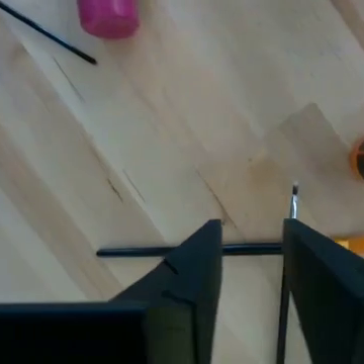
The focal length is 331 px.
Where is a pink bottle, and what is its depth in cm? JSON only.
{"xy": [108, 15], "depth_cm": 18.5}
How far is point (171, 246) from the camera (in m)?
0.224
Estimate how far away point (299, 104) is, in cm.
21.2
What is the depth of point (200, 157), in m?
0.218
